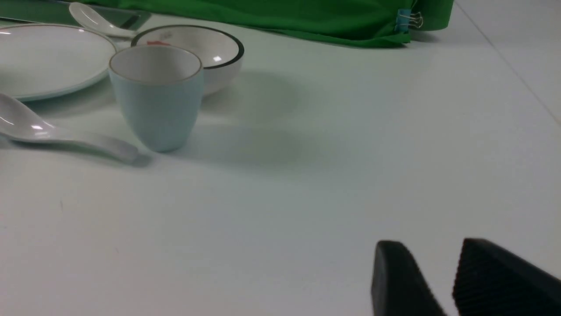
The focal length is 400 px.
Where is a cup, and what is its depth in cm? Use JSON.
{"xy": [155, 101], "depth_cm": 30.7}
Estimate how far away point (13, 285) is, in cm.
23.5
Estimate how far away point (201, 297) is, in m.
0.247
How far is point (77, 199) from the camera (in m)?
0.292
